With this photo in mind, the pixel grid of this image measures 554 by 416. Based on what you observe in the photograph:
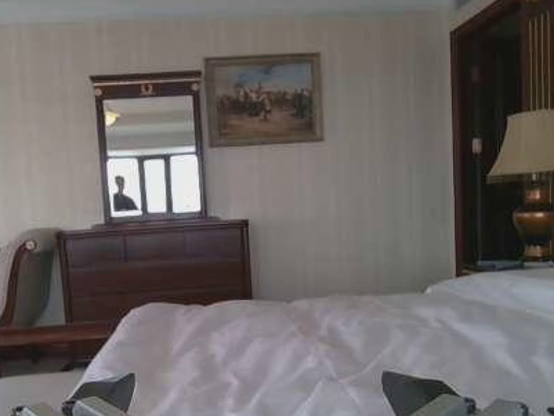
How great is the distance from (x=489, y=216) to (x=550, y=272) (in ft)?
7.478

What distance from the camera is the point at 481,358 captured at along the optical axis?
3.508 ft

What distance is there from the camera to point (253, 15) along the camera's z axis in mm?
3871

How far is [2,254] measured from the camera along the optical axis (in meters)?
2.960

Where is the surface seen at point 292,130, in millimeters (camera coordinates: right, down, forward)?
(97, -532, 3908)

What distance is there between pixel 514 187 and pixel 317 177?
1.362m

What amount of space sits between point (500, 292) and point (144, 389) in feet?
3.860

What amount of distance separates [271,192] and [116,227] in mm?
1124

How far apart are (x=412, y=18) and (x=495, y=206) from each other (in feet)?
4.743

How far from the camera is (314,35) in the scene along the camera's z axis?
3945 mm

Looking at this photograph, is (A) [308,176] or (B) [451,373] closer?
(B) [451,373]

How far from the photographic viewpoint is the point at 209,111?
380.5 centimetres

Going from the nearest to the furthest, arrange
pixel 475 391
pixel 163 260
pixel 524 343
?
pixel 475 391 < pixel 524 343 < pixel 163 260

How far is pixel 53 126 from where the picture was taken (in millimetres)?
3627

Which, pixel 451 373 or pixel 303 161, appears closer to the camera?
pixel 451 373

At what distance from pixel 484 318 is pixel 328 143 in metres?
2.696

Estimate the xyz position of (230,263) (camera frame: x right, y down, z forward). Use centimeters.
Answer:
(-29.4, 34.4, 333.7)

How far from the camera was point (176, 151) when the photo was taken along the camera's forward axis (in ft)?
12.263

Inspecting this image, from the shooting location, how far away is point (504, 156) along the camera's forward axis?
2795mm

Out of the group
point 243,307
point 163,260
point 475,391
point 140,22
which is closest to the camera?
point 475,391

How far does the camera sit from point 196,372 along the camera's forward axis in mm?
1037

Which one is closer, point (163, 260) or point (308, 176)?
point (163, 260)

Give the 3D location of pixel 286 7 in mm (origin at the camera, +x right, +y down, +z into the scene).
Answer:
(55, -1369, 3907)
